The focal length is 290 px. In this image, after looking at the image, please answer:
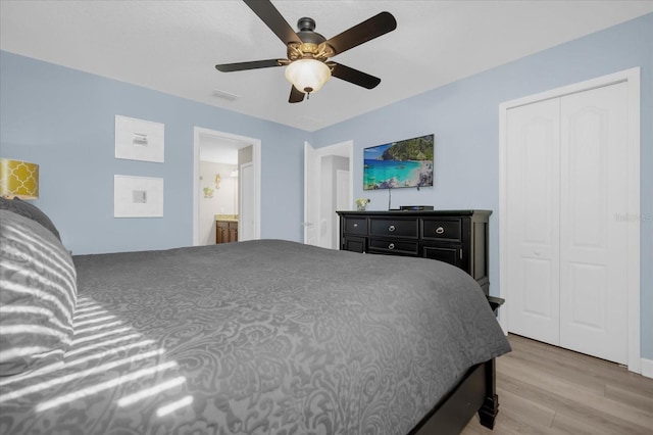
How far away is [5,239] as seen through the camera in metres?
0.54

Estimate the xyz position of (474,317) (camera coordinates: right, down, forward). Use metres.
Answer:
(0.64, 0.43, 1.25)

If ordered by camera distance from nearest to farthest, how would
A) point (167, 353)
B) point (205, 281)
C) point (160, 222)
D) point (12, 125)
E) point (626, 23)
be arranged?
1. point (167, 353)
2. point (205, 281)
3. point (626, 23)
4. point (12, 125)
5. point (160, 222)

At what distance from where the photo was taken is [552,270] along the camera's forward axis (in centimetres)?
255

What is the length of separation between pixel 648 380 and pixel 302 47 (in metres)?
3.24

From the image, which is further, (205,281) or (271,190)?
(271,190)

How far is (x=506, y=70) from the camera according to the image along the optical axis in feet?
9.23

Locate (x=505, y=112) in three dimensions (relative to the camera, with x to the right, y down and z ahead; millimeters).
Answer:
(1742, -1018, 2814)

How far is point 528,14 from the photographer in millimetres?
2146

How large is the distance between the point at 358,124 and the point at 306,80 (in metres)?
2.45

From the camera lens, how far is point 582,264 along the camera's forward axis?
7.87 feet

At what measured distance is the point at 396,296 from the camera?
0.99 metres

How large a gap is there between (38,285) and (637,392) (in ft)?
9.82

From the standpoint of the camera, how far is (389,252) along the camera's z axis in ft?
10.3

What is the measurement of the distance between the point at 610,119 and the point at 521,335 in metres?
1.97

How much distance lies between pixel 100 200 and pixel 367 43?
3.16 meters

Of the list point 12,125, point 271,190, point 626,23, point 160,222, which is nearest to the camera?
point 626,23

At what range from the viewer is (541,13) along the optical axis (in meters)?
2.14

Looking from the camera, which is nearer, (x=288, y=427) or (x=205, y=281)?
(x=288, y=427)

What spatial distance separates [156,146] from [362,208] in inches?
105

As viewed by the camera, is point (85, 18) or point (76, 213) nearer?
point (85, 18)

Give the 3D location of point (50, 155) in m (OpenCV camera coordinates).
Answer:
(-2.72, -0.61, 2.85)

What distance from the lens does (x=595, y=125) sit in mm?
2334
